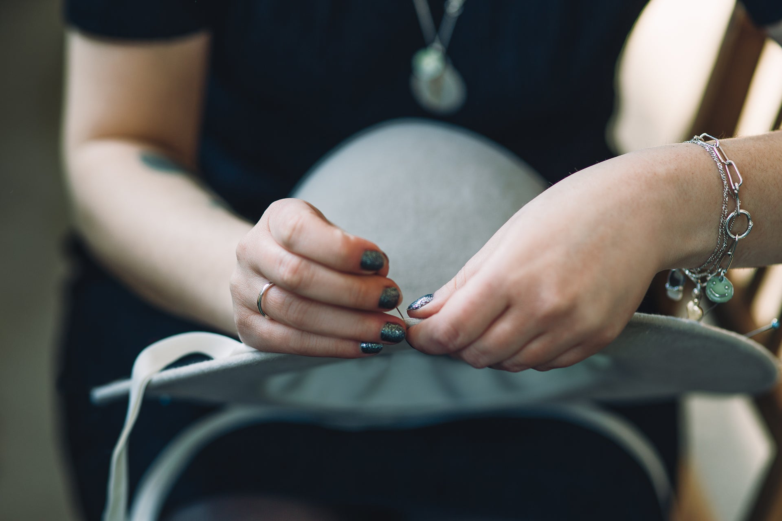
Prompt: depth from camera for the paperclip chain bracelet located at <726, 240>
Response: 314 millimeters.

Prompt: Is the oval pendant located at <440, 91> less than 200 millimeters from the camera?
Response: No.

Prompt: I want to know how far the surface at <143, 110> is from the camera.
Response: 481 millimeters.

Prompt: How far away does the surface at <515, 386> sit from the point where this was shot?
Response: 430 millimeters.

